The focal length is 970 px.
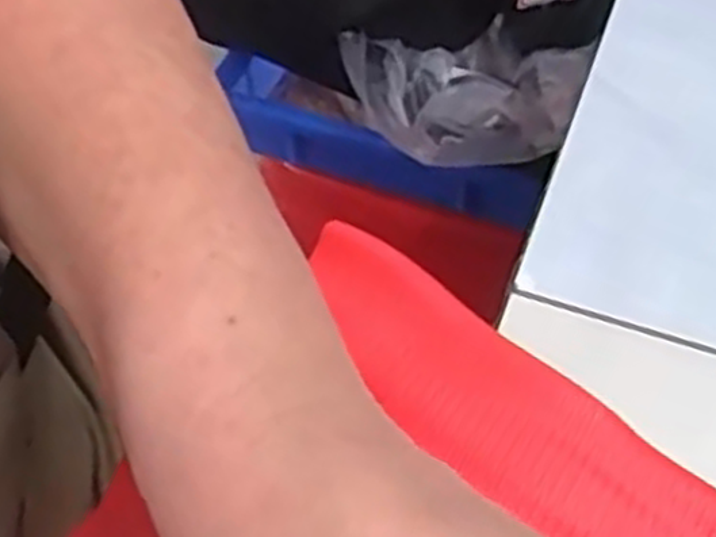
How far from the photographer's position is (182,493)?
147mm

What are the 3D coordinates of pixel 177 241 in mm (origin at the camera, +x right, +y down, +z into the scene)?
(-31, -4, 169)

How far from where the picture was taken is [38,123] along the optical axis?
19.4cm

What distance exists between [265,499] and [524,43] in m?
0.485

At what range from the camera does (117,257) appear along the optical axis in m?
0.170

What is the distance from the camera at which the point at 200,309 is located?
6.33 inches

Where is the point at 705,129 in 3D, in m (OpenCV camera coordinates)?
(0.109, -0.043, 0.307)

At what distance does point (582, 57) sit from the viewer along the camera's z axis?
0.516 metres

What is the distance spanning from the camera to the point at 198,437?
149 mm

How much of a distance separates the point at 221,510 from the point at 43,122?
0.299 ft

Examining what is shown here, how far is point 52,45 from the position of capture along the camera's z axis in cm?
20.1

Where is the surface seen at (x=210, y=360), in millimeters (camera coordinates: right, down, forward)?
(-23, 15, 156)

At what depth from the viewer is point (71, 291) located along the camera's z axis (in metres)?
0.185

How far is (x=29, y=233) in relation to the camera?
7.93 inches
